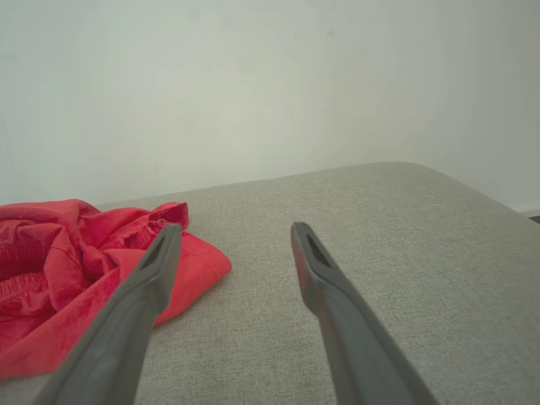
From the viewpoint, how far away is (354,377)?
5.9 centimetres

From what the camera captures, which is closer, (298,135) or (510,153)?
(298,135)

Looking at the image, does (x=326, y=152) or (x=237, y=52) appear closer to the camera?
(x=237, y=52)

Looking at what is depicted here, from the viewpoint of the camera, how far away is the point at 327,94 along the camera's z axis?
1.876ft

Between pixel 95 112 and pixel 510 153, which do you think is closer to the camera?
pixel 95 112

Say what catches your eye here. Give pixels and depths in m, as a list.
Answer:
- garment [25, 281]: 0.198 m

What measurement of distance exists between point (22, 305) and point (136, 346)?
20.9 cm

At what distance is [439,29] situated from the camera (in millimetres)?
557

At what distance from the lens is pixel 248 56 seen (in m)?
0.520

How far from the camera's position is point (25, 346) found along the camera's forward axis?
158 mm

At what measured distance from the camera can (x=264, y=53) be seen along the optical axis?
523 millimetres

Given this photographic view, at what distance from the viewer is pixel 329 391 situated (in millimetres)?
159

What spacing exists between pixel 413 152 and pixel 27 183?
0.841 meters

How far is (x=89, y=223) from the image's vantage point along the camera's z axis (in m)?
0.255

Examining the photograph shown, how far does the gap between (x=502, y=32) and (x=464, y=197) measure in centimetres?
44.8

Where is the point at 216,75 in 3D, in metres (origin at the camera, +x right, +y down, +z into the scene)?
(-0.099, -0.236, 0.523)

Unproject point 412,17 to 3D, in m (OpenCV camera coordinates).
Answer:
(0.260, -0.339, 0.541)

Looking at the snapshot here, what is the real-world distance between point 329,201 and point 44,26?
0.555 meters
